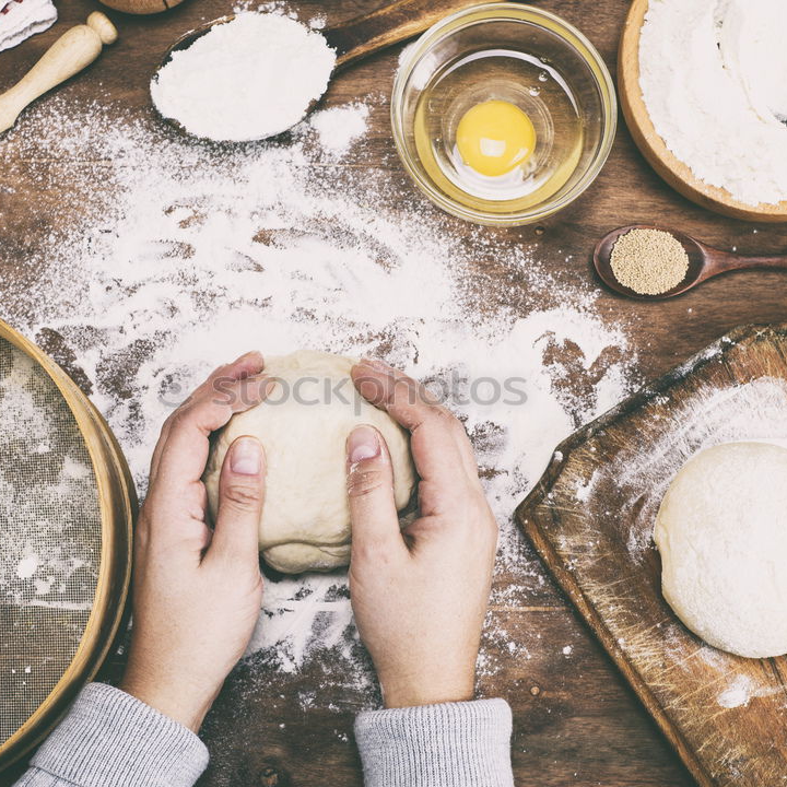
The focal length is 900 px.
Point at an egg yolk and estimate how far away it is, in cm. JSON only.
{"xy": [495, 138], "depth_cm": 47.1}
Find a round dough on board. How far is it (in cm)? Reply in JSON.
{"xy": [763, 548], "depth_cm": 42.6}
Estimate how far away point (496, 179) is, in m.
0.484
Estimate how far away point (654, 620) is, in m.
0.453
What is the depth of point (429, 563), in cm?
42.1
